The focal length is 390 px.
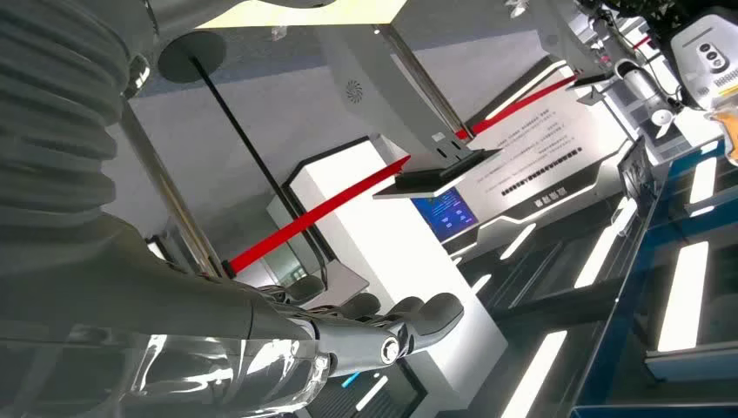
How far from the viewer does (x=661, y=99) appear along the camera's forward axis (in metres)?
1.83

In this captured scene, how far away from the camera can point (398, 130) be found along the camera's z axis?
1.50 metres

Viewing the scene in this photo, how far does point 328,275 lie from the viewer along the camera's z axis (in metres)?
1.69

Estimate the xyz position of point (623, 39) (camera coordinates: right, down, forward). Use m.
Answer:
(1.182, -0.779, 1.799)

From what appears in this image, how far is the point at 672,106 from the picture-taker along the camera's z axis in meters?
1.82

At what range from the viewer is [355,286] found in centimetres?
161.9

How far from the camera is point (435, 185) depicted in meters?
1.36

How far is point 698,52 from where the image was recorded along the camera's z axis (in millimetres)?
1568

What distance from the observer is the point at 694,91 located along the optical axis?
1638 mm

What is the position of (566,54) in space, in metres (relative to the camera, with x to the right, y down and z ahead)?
(1.485, -1.149, 2.918)

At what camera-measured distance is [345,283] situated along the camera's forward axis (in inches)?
64.45
